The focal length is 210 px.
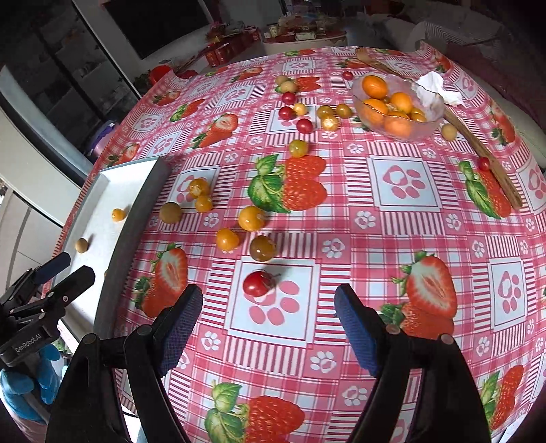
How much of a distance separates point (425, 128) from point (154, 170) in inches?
13.54

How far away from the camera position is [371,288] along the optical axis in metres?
0.148

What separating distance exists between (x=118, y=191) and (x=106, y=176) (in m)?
0.074

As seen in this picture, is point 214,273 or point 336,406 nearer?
point 336,406

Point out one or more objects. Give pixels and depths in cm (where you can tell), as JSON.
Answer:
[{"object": "long wooden stick", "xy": [485, 153]}, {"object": "red cherry tomato", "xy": [257, 284], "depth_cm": 15.7}, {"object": "strawberry-print cloth", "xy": [403, 239], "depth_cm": 15.7}]

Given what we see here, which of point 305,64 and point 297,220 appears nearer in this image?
point 297,220

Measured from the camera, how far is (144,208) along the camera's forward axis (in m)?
0.247

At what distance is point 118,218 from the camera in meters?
0.261

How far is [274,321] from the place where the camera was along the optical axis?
0.159m

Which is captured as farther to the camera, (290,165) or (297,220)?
(290,165)

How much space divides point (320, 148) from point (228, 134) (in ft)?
0.475

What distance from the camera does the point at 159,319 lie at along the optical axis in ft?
0.255

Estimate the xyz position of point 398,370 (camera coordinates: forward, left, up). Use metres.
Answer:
(0.047, -0.042, -0.045)

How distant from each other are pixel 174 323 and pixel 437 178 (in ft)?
0.856

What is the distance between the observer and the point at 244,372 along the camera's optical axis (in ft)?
0.474

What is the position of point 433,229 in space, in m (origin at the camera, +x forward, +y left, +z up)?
(0.149, -0.153, 0.003)

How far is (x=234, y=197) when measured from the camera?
22.8 cm

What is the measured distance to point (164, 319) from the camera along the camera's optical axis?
7.7 centimetres
